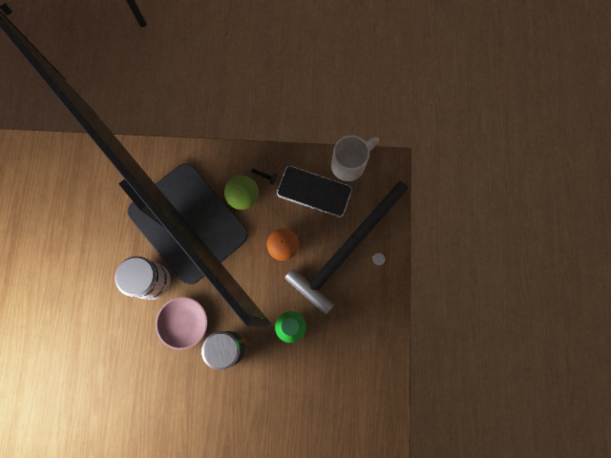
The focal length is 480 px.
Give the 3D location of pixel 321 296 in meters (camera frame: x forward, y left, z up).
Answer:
(0.957, -0.031, -0.133)

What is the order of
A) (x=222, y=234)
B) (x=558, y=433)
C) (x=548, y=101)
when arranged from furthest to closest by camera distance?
(x=548, y=101) > (x=558, y=433) > (x=222, y=234)

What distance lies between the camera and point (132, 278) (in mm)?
877

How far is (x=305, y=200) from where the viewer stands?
1013 millimetres

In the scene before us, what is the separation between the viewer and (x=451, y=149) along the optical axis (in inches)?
70.89

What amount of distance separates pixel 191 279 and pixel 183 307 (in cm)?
5.9

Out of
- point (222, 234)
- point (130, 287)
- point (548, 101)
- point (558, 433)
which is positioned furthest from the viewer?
point (548, 101)

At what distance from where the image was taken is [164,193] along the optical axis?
1013mm

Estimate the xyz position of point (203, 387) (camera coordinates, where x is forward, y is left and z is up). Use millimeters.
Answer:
(945, 199, -311)

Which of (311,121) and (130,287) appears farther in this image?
(311,121)

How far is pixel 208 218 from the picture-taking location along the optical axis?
39.48 inches

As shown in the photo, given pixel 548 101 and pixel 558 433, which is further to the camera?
pixel 548 101

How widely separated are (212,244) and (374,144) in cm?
39.6

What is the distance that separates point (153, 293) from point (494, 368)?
1.233m

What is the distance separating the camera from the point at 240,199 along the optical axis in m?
0.961

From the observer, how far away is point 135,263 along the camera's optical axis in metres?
0.883

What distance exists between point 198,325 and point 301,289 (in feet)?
0.716

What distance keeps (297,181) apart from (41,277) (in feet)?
1.836

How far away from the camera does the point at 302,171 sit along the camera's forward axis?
1.026m

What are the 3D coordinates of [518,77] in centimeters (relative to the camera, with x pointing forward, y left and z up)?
(186.0, -82.2, 58.3)

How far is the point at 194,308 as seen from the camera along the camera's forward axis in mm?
967

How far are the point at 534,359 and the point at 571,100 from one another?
98.2cm
